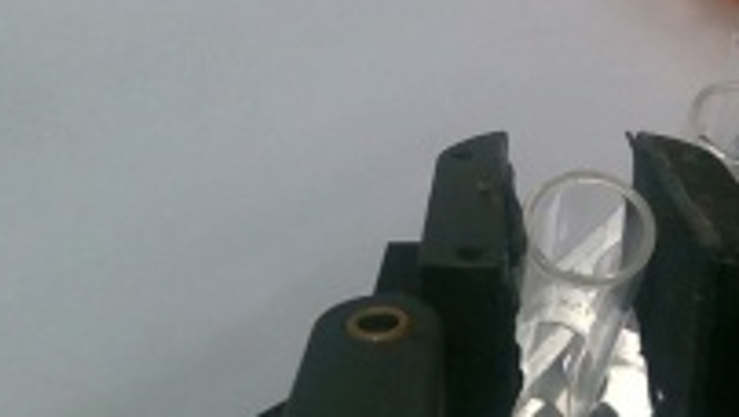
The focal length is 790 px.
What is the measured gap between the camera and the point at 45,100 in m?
0.262

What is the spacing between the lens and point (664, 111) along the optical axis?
9.44 inches

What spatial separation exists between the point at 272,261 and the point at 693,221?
0.153 meters

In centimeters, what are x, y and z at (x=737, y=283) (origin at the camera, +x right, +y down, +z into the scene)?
(3.6, 0.7, 7.3)

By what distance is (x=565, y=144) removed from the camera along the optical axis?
0.235m

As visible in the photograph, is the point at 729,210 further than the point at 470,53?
No

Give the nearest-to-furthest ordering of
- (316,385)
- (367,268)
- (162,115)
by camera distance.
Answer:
(316,385) → (367,268) → (162,115)

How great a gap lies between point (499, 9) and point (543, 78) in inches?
1.39

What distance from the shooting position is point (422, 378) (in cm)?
6.7

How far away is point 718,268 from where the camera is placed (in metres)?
0.073

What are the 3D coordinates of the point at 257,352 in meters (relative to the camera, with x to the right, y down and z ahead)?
(-0.027, 0.036, 0.205)

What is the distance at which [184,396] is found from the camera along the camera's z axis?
200mm

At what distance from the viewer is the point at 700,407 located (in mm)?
77

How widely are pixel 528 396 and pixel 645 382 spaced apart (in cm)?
1.5

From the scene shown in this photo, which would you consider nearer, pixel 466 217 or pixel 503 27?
pixel 466 217

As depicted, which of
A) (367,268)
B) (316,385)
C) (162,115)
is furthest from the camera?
(162,115)

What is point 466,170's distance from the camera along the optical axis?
0.320 feet

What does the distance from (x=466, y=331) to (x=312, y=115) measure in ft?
0.581

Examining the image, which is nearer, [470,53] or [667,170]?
[667,170]

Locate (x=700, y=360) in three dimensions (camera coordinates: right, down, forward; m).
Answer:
(0.033, 0.015, 0.076)

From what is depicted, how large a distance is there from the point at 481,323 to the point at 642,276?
2.3 cm

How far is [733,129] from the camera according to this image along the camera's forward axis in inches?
3.55

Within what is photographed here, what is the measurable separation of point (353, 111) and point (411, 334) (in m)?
0.182
